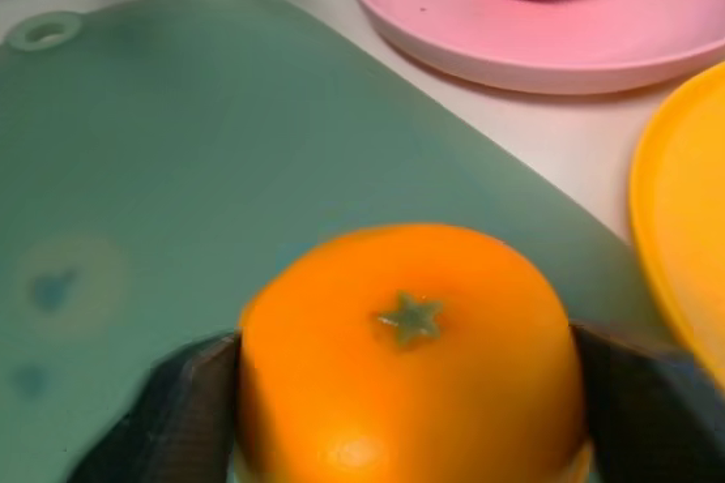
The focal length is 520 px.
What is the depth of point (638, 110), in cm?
20.7
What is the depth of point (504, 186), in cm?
18.8
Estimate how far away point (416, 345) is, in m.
0.08
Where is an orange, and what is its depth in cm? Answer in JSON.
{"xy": [413, 432], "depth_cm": 7.7}
